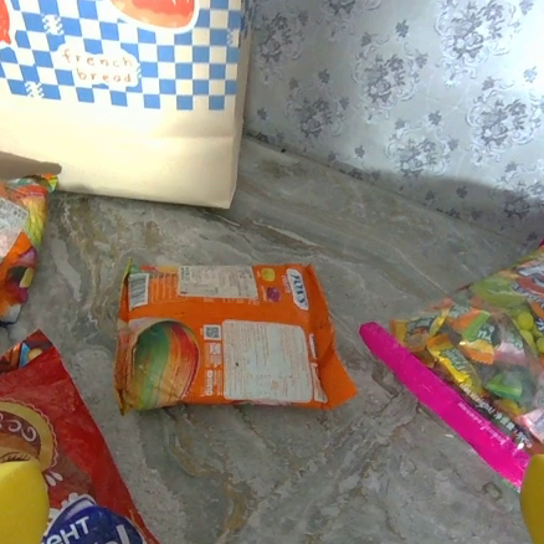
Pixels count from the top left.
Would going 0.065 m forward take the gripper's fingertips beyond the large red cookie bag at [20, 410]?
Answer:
nope
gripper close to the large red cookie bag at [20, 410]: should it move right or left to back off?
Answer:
right
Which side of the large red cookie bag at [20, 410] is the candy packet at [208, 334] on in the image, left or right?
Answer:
right
